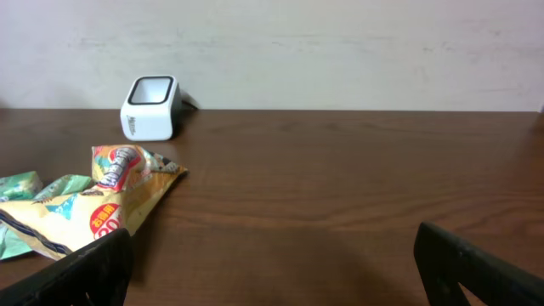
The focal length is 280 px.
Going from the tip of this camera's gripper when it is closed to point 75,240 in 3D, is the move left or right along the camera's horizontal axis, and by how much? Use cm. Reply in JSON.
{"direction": "left", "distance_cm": 15.8}

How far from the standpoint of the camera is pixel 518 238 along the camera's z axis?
0.977ft

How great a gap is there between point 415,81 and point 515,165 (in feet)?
0.793

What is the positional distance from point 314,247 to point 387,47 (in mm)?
440

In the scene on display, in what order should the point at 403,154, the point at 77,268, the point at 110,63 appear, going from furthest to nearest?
the point at 110,63, the point at 403,154, the point at 77,268

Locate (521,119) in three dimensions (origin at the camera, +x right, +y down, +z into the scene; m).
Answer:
(0.514, -0.066, 0.558)

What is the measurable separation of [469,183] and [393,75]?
279 millimetres

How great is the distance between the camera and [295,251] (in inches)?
11.44

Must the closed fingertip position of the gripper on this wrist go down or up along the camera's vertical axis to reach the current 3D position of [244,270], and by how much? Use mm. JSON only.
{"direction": "down", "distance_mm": 83}

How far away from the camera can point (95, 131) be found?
1.763 ft

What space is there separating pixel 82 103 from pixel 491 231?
2.568 ft

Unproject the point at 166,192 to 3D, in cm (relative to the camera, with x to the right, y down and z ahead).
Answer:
(-14.1, 5.6, 37.6)

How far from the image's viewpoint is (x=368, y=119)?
56.1 cm

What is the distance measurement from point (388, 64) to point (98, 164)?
538 millimetres

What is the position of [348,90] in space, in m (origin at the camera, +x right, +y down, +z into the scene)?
(0.169, -0.132, 0.591)

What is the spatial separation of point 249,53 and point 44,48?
0.430 metres

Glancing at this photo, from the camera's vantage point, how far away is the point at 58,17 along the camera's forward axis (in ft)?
1.769

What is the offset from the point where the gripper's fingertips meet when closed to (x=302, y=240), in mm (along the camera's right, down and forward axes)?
(36, 62, 208)

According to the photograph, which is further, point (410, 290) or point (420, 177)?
point (420, 177)

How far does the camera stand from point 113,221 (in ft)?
0.767

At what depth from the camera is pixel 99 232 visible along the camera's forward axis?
8.97 inches

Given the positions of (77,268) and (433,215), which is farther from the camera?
(433,215)

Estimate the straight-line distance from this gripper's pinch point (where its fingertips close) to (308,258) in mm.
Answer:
206

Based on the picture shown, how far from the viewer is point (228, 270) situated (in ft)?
0.893

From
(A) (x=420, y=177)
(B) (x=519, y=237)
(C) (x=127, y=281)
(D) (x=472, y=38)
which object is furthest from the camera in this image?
(D) (x=472, y=38)

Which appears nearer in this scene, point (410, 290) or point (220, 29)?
point (410, 290)

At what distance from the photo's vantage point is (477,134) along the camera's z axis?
502 mm
